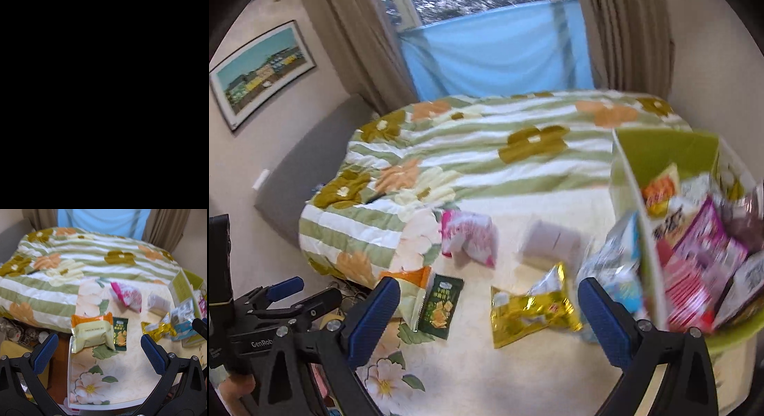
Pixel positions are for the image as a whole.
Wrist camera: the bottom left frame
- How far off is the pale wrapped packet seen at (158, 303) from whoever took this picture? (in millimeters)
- ~337 millimeters.
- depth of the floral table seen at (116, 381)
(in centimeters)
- ~24.3 centimeters.
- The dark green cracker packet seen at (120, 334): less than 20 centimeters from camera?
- No.
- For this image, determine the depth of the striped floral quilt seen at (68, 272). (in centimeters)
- ~67.1 centimeters.
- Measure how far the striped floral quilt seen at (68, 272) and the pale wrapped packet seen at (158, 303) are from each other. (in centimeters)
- ~64.6 centimeters.
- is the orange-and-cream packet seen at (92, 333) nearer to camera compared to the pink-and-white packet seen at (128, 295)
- Yes.
